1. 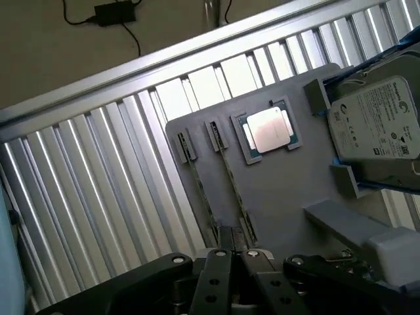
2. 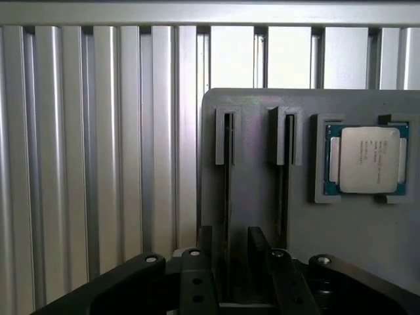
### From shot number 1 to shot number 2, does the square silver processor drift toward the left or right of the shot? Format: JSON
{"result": "right"}

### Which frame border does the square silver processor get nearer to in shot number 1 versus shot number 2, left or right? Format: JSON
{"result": "left"}

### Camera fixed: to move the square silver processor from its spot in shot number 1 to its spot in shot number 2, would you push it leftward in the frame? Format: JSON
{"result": "no"}

